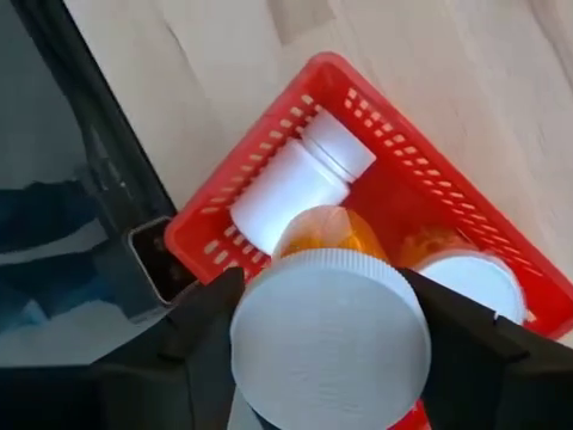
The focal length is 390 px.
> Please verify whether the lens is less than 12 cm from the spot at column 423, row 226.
no
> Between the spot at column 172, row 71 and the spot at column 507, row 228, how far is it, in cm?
19 cm
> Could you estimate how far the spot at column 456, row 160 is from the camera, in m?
0.21 m
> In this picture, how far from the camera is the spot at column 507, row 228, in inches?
6 in
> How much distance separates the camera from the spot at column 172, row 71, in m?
0.22 m
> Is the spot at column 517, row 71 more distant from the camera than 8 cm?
yes
